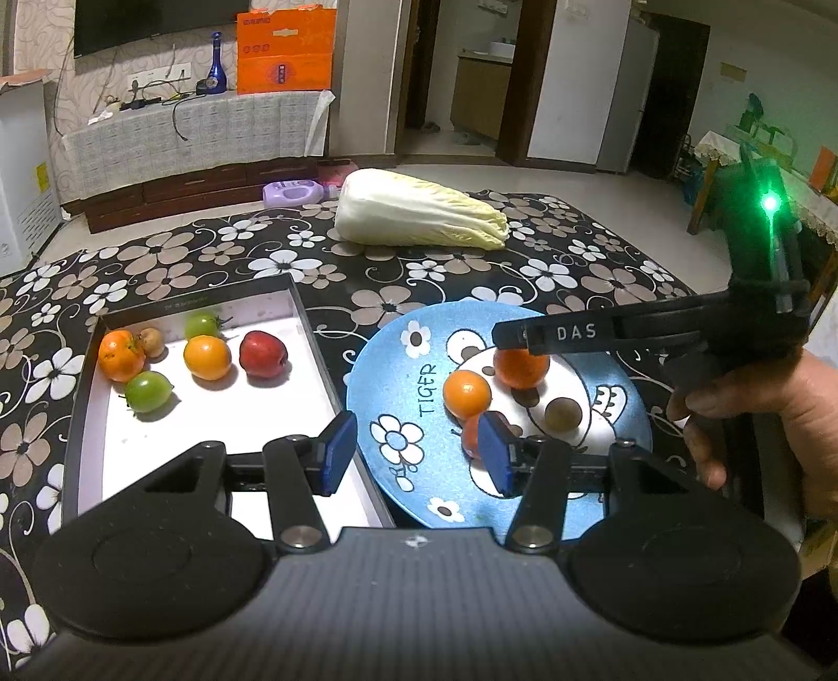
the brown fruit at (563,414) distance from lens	24.9 cm
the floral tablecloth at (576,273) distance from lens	45.6 cm
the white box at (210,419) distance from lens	23.4 cm
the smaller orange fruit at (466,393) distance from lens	24.6 cm
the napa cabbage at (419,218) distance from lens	41.4 cm
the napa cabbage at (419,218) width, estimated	7.5 cm
